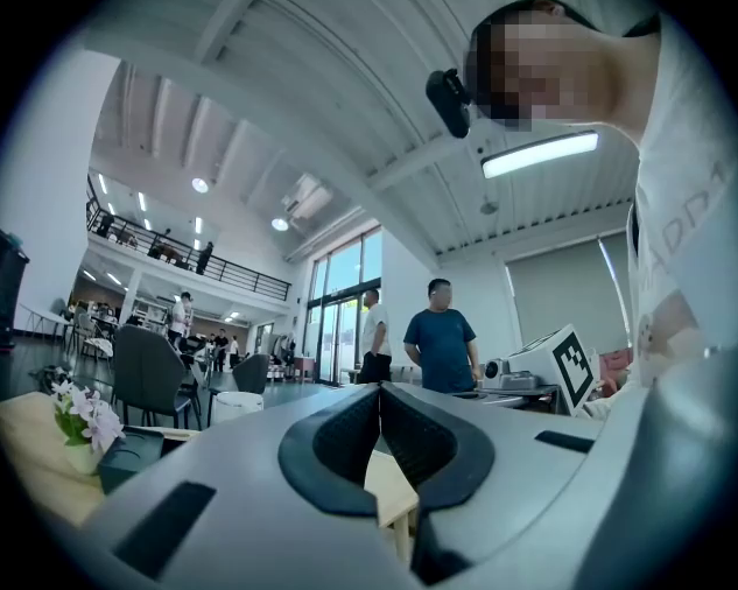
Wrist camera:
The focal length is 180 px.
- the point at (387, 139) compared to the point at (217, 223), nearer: The point at (387, 139)
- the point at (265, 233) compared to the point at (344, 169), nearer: The point at (344, 169)
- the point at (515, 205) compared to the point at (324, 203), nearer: The point at (515, 205)
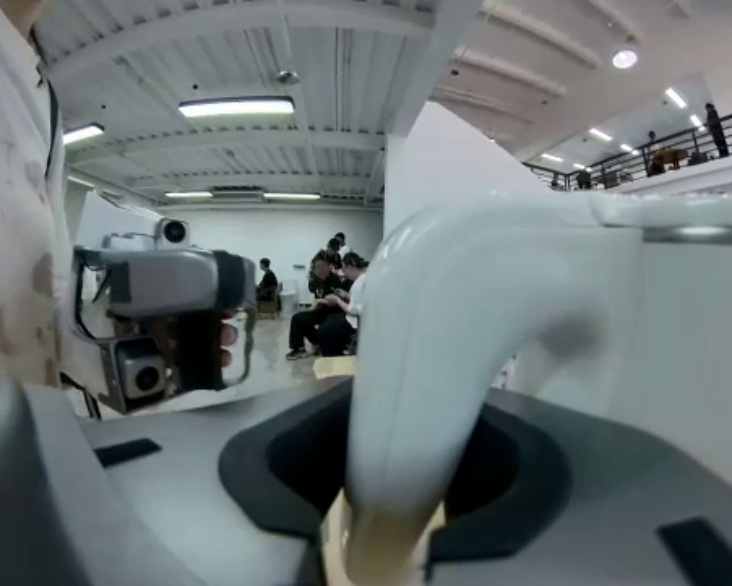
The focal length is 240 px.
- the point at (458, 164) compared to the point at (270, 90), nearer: The point at (270, 90)
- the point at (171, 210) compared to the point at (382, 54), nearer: The point at (382, 54)
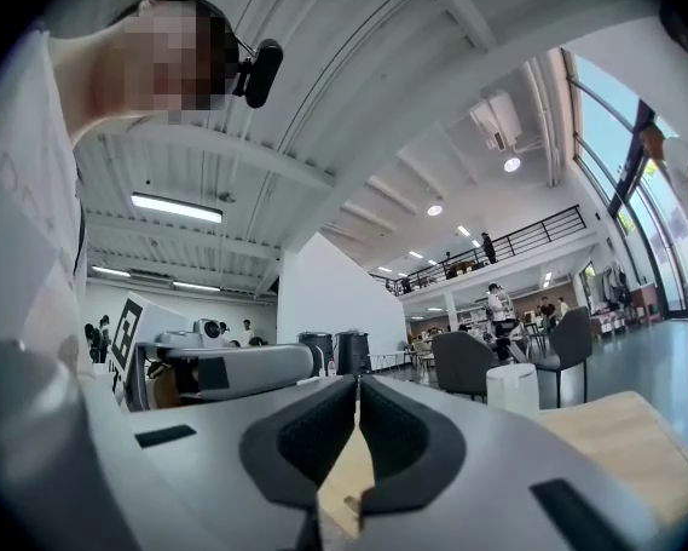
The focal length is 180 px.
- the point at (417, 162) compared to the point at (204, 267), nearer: The point at (204, 267)
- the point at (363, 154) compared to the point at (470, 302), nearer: The point at (363, 154)
